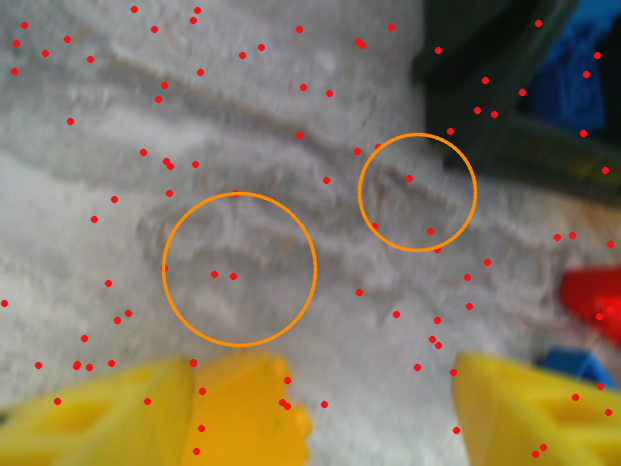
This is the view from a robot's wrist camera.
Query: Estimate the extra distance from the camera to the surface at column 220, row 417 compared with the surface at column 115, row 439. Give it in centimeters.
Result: Roughly 3.9 cm farther from the camera.
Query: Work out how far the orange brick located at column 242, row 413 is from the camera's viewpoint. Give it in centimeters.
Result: The camera is 10.2 cm from the orange brick located at column 242, row 413.
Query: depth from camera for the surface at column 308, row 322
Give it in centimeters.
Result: 14.7 cm, roughly.
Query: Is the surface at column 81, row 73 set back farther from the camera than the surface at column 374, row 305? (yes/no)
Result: no
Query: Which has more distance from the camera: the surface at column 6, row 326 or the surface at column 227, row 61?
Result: That would be the surface at column 227, row 61.
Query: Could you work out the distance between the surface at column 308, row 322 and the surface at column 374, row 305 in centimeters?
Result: I get 3.0 cm.
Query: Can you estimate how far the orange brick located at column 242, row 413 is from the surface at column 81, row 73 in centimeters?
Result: roughly 12.3 cm
